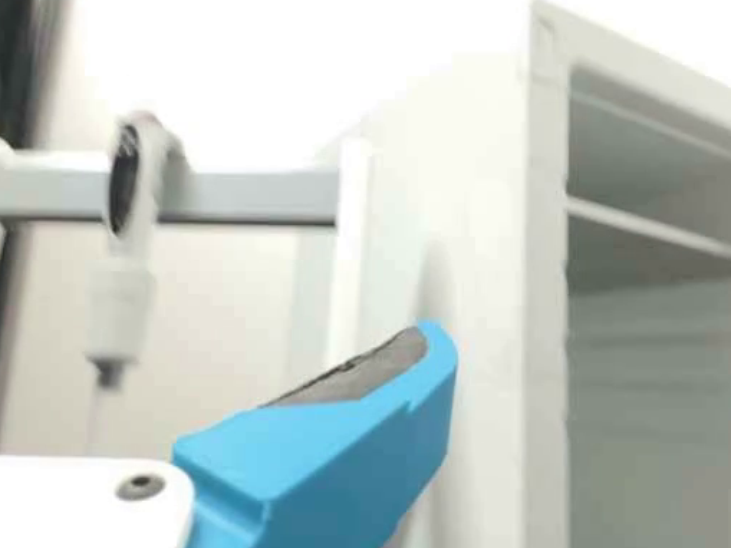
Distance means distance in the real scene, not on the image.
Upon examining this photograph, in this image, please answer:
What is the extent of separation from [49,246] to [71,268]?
7.2cm

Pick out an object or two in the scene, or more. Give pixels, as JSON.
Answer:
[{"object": "pipette", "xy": [119, 306]}]

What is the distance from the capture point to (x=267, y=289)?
1.224 metres

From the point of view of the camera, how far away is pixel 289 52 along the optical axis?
126.1 centimetres

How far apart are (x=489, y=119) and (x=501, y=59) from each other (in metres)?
0.038

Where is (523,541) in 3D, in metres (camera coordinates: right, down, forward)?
(0.082, 0.140, 0.336)

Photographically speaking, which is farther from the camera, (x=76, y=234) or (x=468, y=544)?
(x=76, y=234)

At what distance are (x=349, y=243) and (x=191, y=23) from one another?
111.5cm

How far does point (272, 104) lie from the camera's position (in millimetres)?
1248

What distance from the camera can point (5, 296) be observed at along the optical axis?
1.310m

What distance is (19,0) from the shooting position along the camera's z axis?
1351mm

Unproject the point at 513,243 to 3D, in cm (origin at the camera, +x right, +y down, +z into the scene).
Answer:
(8.7, -1.8, 37.1)

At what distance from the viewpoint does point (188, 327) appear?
4.036ft

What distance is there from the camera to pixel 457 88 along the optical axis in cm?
43.9

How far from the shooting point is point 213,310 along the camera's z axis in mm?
1229

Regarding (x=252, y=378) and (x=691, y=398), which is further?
(x=252, y=378)

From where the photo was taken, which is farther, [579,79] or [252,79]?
[252,79]

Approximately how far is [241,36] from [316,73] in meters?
0.181
